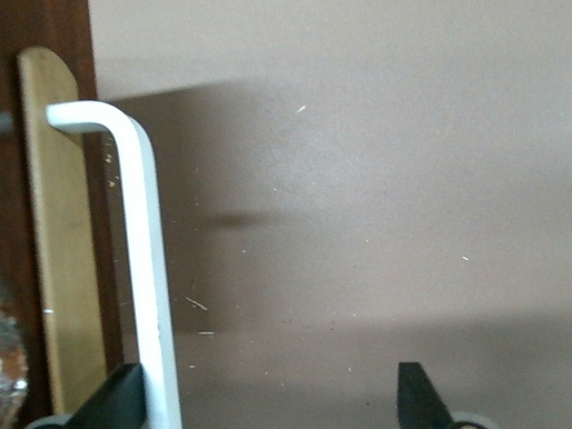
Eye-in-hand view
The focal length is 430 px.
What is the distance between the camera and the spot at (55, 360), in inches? 5.6 in
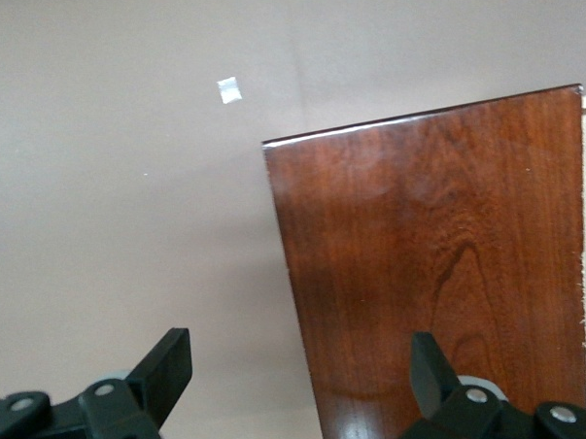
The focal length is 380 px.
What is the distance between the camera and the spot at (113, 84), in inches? 20.0 in
